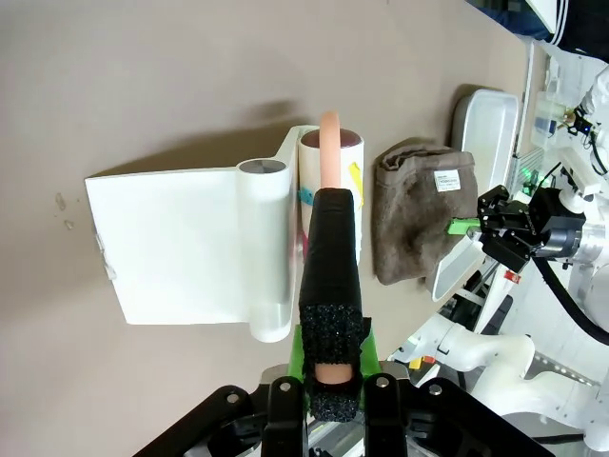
- range pixel 367,292 to the white stand near 190,248: 11.7 in.
- range offset pixel 367,292 behind the white stand near 190,248: 9.9 in.
- depth separation pixel 392,380 to pixel 545,139: 56.0 in.
- pixel 392,380 ↔ pixel 537,98 distance: 77.1 in.
- pixel 537,98 camera distance: 56.8 in.
- depth reading for pixel 147,151: 7.2 in.
